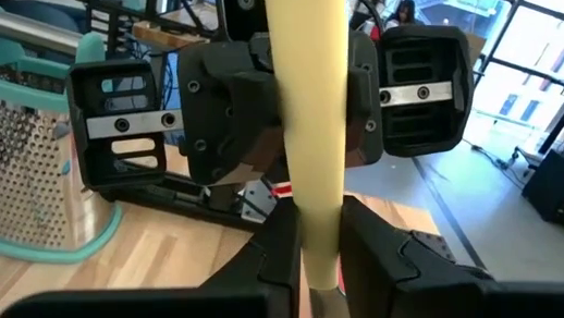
Quick one: depth of point (145, 151), in millimeters? No need to be exact.
I'd say 168 mm.
Estimate, in the real 3D scene, the distance from point (16, 284) to point (419, 190). (Unit: millimeters) No need to be exact.
It's about 2805 mm.
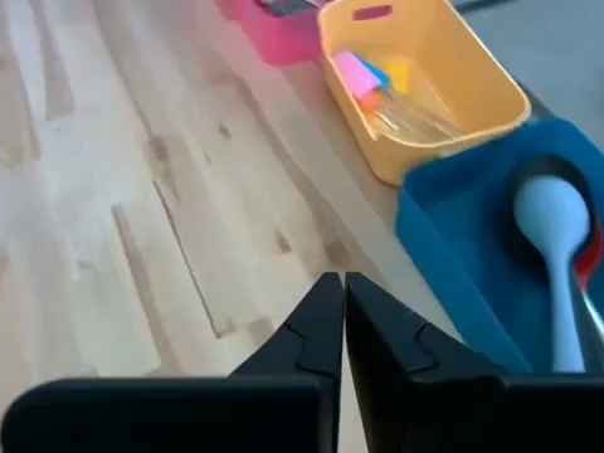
Quick one: depth of point (142, 74), in millimeters? No need to be exact.
I'd say 461 mm.
Estimate, in the real 3D scene, the distance from point (588, 239) to point (142, 74). (Unit: millimeters) No need to be exact.
It's about 469 mm.
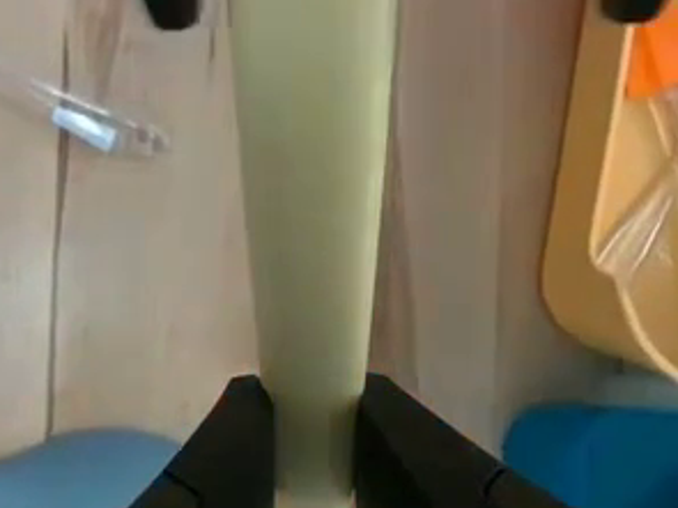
Quick one: depth of point (412, 247), in millimeters? No need to be exact.
I'd say 306 mm.
Estimate, in the real 3D scene, the distance from point (5, 157) to point (665, 493). (Unit: millimeters) No need to be exact.
It's about 296 mm.
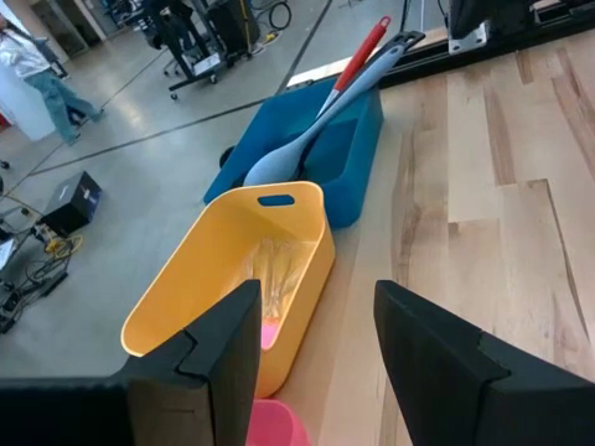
Quick one: depth of point (253, 245), in millimeters? No need to be exact.
I'd say 469 mm.
Estimate, in the real 3D scene, the distance from point (205, 161) to point (550, 108). (Unit: millimeters) No need to be exact.
It's about 2635 mm.
